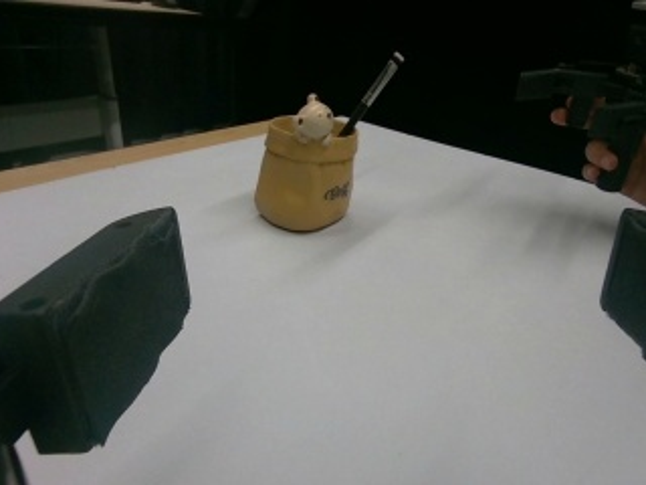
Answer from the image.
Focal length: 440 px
Q1. Which object, the spot at <362, 142> or the spot at <644, 465>, has more distance to the camera? Reply in plain English.
A1. Measured from the camera, the farther of the spot at <362, 142> and the spot at <644, 465> is the spot at <362, 142>.

Q2. Which is closest to the camera between the spot at <249, 403> and the spot at <352, 334>? Reply in plain English.
A2. Weighing the spot at <249, 403> against the spot at <352, 334> for camera distance, the nearer is the spot at <249, 403>.

Q3. Is the spot at <180, 65> more remote from the camera than the spot at <602, 435>? Write 1 for yes and 0 for no.
A3. 1

Q4. Looking at this photo, what's the depth of the spot at <5, 128>? Reply in plain English.
A4. From where the picture was taken, the spot at <5, 128> is about 61.4 in away.

